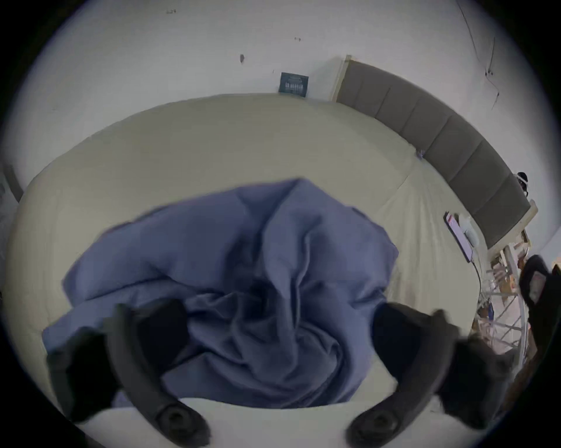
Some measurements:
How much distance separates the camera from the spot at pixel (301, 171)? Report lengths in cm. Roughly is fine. 27 cm.
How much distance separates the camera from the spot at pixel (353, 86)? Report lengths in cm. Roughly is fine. 64 cm.
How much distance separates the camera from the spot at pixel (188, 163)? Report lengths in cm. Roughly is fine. 24 cm.
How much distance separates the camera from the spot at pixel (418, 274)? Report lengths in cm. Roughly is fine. 20 cm.
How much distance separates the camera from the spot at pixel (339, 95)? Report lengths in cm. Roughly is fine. 74 cm.
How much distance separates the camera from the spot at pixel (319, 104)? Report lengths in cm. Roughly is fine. 62 cm.
